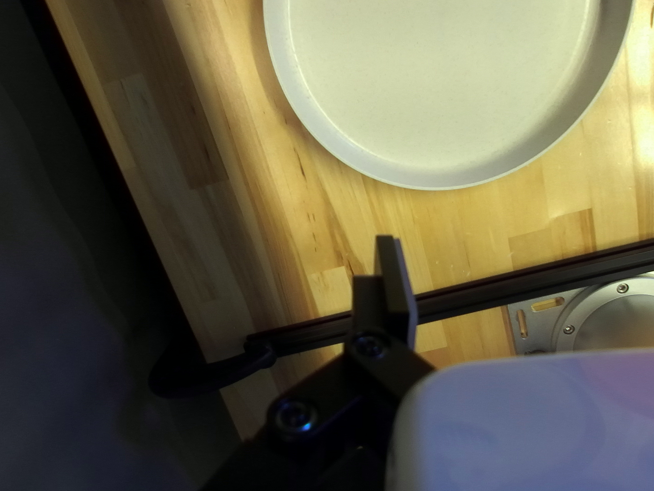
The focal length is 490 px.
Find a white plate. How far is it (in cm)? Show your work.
Pixel: (438, 87)
Endpoints: (285, 94), (596, 94)
Apparent size = 596 - 285 = 311 px
Actual size ≈ 22.5 cm
Depth = focal length · actual size / apparent size = 490 · 22.5 / 311 = 35.5 cm
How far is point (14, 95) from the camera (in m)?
0.433
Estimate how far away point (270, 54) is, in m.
0.340
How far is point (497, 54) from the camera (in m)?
0.354
